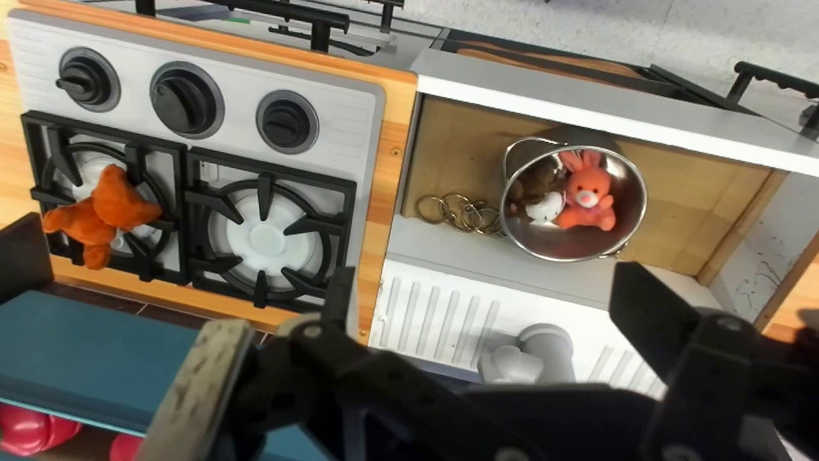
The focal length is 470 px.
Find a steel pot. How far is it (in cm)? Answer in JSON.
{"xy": [630, 198], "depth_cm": 40.6}
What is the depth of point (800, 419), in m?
0.101
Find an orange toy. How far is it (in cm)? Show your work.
Pixel: (121, 203)
Edges: (101, 221), (135, 188)
Span in the image = √((135 − 101)² + (221 − 188)²) = 47 px
Actual span ≈ 3.5 cm
Distance from the camera = focal length × actual span ÷ span in the image = 470 × 3.5 ÷ 47 = 35.0 cm
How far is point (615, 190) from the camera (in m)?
0.417
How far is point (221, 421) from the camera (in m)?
0.083
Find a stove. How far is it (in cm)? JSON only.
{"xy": [349, 121], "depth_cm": 34.6}
